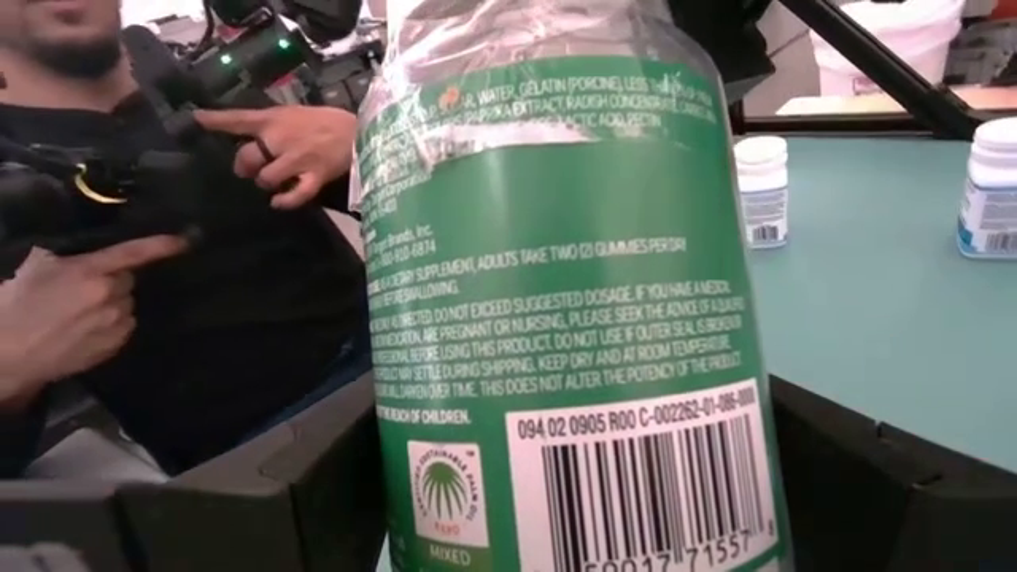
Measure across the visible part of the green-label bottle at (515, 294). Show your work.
True size ≈ 5.6 cm
Endpoints: (372, 310), (748, 270)
Apparent size = √((748 - 372)² + (310 - 270)²) = 378 px
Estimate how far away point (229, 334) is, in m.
0.564
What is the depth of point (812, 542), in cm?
7.4
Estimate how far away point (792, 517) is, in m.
0.077
